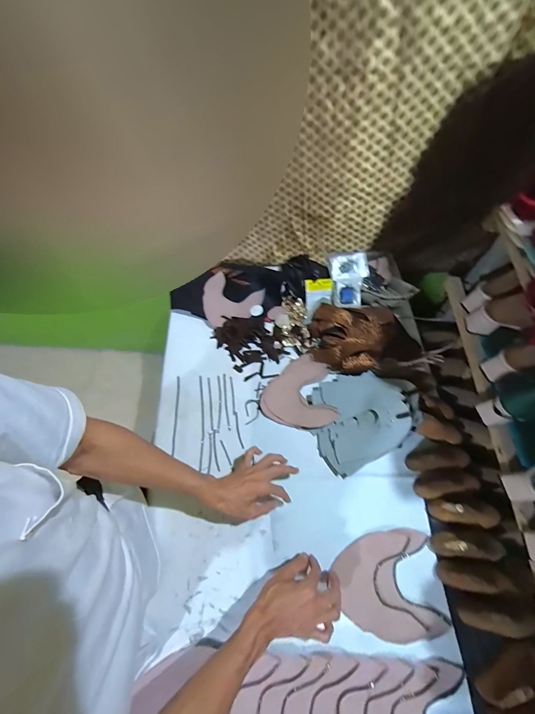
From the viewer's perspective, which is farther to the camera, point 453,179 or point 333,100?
point 453,179

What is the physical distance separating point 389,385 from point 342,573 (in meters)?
0.39

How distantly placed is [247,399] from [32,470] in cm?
51.1

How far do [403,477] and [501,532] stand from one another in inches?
8.52

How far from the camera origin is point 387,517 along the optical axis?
0.62 m

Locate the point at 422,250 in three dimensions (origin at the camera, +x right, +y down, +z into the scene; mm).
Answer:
(506, -348, 981)

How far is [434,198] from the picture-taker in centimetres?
81.3

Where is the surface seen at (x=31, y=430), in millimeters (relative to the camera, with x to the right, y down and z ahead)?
(-218, 68, 278)

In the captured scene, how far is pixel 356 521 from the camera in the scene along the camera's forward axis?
613mm

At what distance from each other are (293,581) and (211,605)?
179 mm

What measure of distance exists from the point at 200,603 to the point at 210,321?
617 millimetres

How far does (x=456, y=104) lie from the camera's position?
0.63 meters

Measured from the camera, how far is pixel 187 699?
0.35 meters

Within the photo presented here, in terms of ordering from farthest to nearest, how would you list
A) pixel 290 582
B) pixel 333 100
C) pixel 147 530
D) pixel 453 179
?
pixel 453 179
pixel 333 100
pixel 147 530
pixel 290 582

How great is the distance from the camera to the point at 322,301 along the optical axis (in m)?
0.82

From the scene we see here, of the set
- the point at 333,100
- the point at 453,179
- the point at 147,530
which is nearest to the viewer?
the point at 147,530

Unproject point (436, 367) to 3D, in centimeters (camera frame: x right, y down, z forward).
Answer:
(46.0, 2.9, 82.0)

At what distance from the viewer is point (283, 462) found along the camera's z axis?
59.8cm

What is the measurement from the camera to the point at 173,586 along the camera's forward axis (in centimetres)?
56.3

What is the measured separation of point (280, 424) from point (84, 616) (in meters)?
0.48

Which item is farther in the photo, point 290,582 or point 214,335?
point 214,335

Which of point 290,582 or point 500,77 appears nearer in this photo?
point 290,582

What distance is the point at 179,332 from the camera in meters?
0.82
